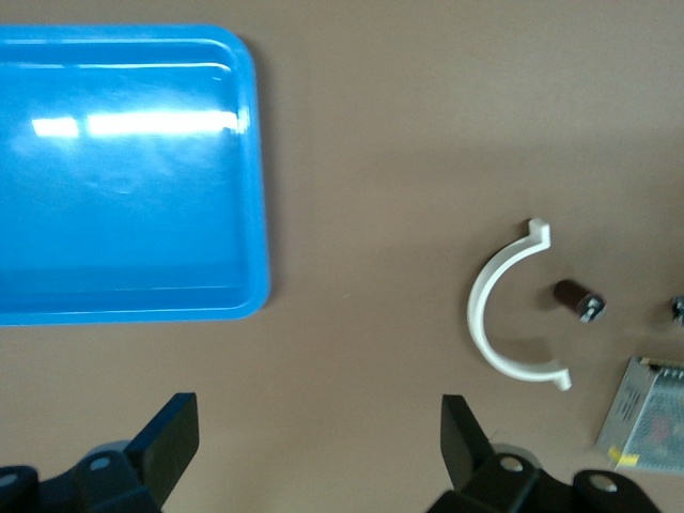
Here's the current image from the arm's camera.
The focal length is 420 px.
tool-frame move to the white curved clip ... 20.4 cm right, 6.0 cm up, 25.8 cm forward
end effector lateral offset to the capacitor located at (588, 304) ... 25.1 cm right
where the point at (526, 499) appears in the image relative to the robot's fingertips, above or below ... below
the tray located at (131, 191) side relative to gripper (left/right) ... left
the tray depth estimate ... 40.0 cm
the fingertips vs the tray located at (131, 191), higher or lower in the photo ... lower
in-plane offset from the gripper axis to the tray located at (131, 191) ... 19.7 cm left, 10.8 cm up
